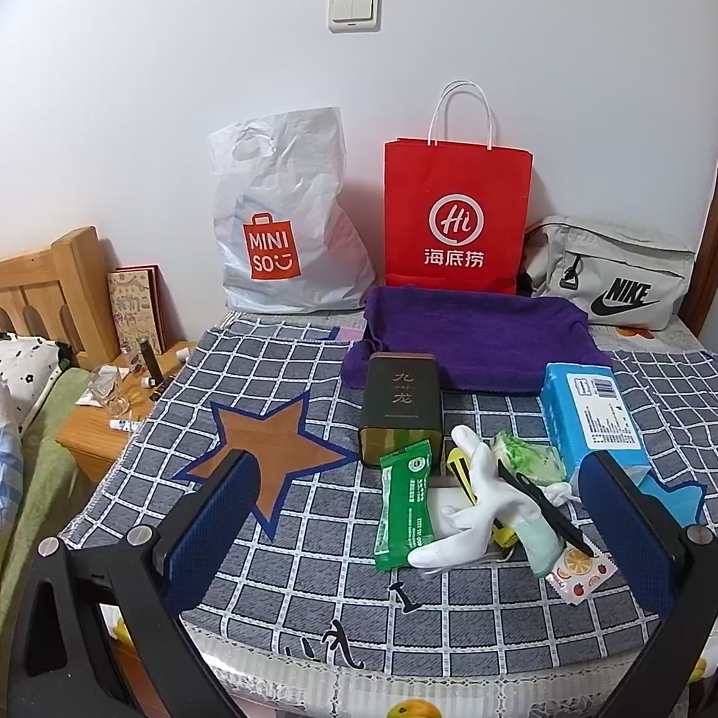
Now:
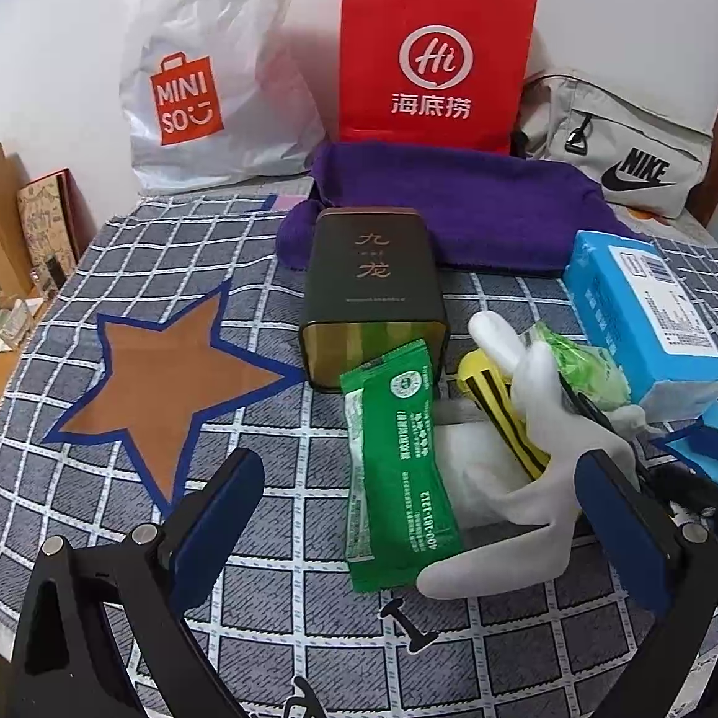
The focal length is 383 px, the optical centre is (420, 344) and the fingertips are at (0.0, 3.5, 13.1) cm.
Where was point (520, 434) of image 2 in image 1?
[471, 491]
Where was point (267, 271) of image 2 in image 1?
[335, 388]
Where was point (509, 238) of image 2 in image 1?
[502, 368]
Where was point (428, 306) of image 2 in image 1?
[432, 421]
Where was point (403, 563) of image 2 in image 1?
[403, 555]
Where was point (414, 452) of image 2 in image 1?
[416, 499]
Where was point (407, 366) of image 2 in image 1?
[418, 454]
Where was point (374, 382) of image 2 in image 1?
[399, 463]
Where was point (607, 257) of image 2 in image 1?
[563, 382]
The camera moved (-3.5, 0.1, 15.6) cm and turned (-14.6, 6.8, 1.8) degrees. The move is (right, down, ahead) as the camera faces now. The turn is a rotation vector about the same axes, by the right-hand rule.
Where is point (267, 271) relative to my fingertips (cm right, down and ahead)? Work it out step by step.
Match in image 1: (335, 388)
Lens distortion: too large to triangulate
Depth by eye ≈ 28.8 cm
Right of the camera ≈ -12.4 cm
Down from the camera ≈ -5.9 cm
From the fingertips = (right, down, depth) − fingertips = (-12.4, -5.9, 28.8) − (0.0, 3.5, 13.1) = (-12.4, -9.4, 15.7) cm
Is that point where the fingertips would close? no
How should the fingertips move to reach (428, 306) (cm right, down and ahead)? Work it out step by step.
Match in image 1: (432, 421)
Lens distortion: small
Corrected for the turn = (432, 421) rotated by (14.6, -6.8, -1.8) degrees = (387, 323)
Shift in x = 387 − 428 = -41 px
Pixels from centre = 387 − 420 = -33 px
Depth = (focal length × move right − pixels from centre × move ahead) ÷ shift = (383 × (-3.5) − (-33) × 15.6) ÷ (-41) = (-1340.5 − (-514.8)) ÷ (-41) = -825.7 ÷ (-41) = 20.1 cm
Right of the camera = (x − centre x) × depth ÷ focal length = (428 − 420) × 20.1 ÷ 383 = 0.4 cm
Down from the camera = (y − centre y) × depth ÷ focal length = (306 − 344) × 20.1 ÷ 383 = -2.0 cm
From the fingertips = (right, down, depth) − fingertips = (0.4, -2.0, 20.1) − (0.0, 3.5, 13.1) = (0.4, -5.5, 7.0) cm
Is that point where the fingertips would close? no
